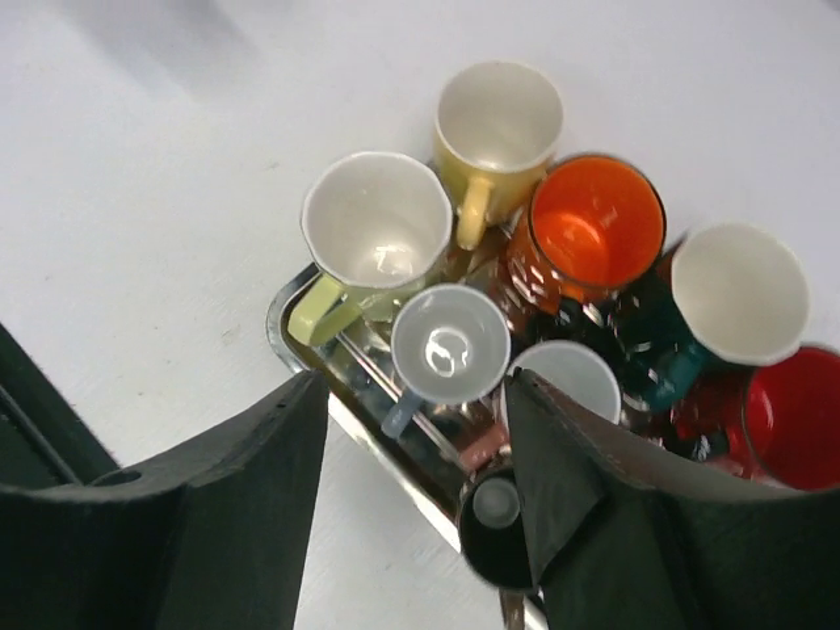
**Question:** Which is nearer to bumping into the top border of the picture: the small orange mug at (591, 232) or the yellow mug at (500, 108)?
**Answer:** the yellow mug

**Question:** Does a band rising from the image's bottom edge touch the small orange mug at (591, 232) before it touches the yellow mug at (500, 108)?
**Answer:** yes

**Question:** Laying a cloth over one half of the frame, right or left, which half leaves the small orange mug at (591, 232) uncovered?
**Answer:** left

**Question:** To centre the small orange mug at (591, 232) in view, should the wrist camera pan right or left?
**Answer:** right

